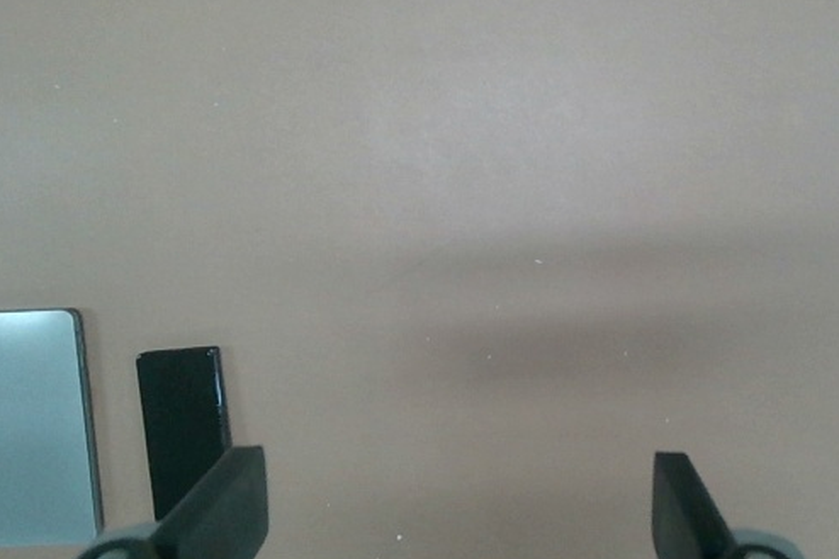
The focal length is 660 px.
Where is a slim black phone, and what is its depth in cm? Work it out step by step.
Location: (184, 401)
Opposite edges: (147, 436), (228, 426)
Span in the image = √((228 − 147)² + (436 − 426)²) = 82 px
Physical span ≈ 7.4 cm
Distance = focal length × physical span ÷ span in the image = 660 × 7.4 ÷ 82 = 59.6 cm
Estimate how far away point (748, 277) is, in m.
0.56
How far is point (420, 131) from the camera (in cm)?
55.7
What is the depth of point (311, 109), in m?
0.56
